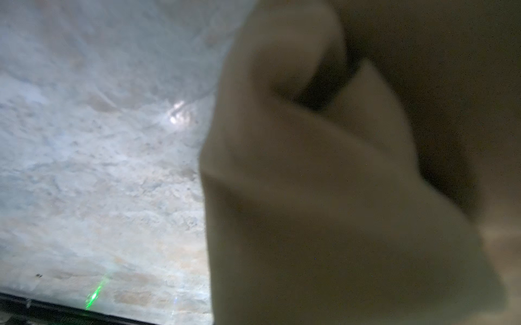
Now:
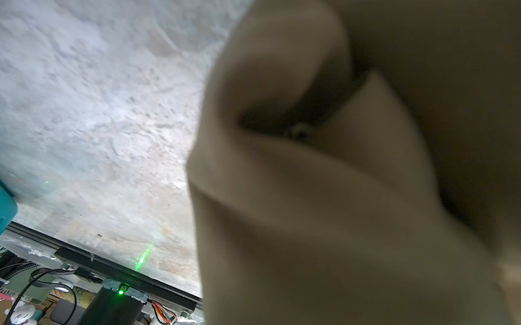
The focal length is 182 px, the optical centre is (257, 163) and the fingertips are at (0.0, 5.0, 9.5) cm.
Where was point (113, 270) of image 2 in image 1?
[57, 314]
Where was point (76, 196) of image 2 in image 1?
[8, 235]
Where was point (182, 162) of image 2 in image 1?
[129, 194]
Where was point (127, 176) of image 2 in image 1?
[73, 210]
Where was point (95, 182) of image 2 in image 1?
[34, 219]
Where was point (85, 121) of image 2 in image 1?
[22, 161]
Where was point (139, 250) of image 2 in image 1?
[90, 285]
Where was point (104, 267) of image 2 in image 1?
[45, 312]
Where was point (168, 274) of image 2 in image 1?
[125, 306]
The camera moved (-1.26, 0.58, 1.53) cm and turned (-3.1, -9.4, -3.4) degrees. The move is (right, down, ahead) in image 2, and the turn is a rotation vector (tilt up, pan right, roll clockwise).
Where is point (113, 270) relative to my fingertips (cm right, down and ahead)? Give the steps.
Match in image 1: (57, 314)
Lens distortion: small
With the camera's turn undone = (57, 314) rotated by (3.1, 9.4, 3.4) degrees = (112, 269)
Disparity in x = 112 - 113 = -1 px, too small to triangulate
Estimated depth ~ 24.6 cm
Right of the camera ~ -19.5 cm
Down from the camera ~ 13.5 cm
Offset = (right, down, depth) - fingertips = (-19.5, 13.5, 24.6) - (0.0, 5.0, 9.5) = (-19.5, 8.5, 15.1) cm
Between the fingers? no
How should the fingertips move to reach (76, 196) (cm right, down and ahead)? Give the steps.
Match in image 1: (8, 235)
Lens distortion: small
With the camera's turn undone = (8, 235) rotated by (3.1, 9.4, 3.4) degrees = (79, 201)
Disparity in y = 201 - 196 = 5 px, too small to triangulate
Estimated depth ~ 13.5 cm
Right of the camera ~ -13.5 cm
Down from the camera ~ 2.2 cm
Offset = (right, down, depth) - fingertips = (-13.5, 2.2, 13.5) - (0.0, 5.0, 9.5) = (-13.5, -2.8, 4.0) cm
Between the fingers? no
